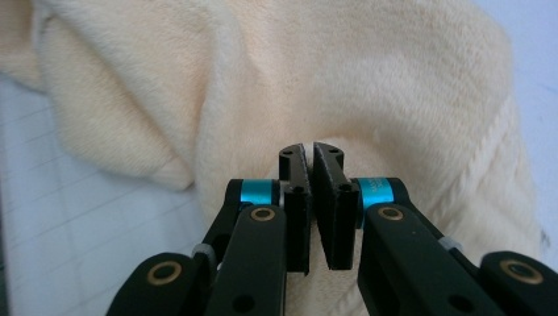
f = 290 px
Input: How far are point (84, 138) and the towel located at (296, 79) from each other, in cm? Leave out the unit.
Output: 10.8
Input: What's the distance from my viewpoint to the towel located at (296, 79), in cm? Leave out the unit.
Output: 14.9
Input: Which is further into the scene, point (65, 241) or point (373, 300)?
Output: point (65, 241)
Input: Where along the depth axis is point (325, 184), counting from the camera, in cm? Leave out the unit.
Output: 8.9
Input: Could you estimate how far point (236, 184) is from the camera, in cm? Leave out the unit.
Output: 8.8
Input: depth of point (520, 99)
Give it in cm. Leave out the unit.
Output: 17.2
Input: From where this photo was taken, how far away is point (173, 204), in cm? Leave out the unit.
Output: 13.8
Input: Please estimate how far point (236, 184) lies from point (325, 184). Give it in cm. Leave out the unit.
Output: 2.8
